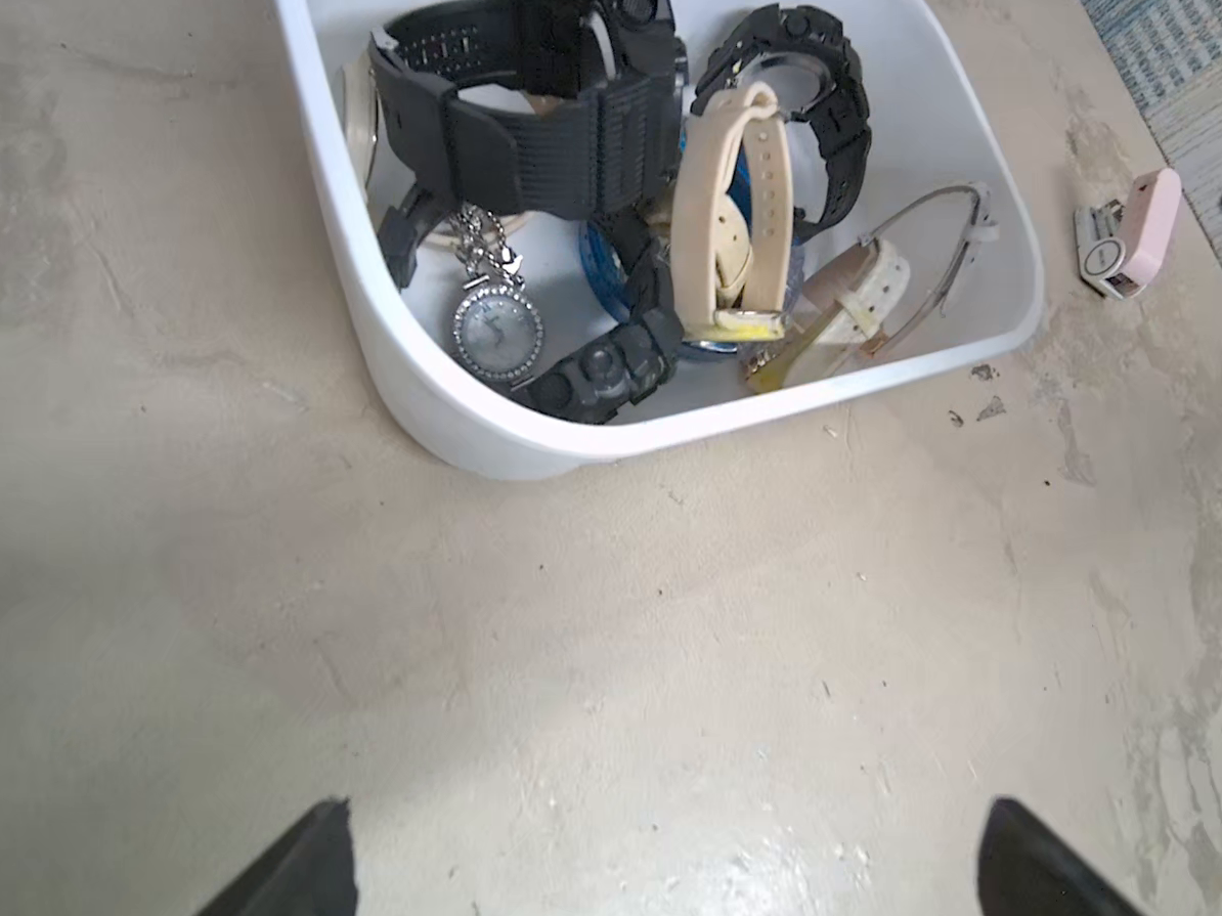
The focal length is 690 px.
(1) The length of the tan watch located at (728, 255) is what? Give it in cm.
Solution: I'd say 6.5 cm.
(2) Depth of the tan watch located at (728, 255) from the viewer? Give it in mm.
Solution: Approximately 190 mm.
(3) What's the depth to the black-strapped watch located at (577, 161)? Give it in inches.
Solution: Somewhere near 6.1 in.
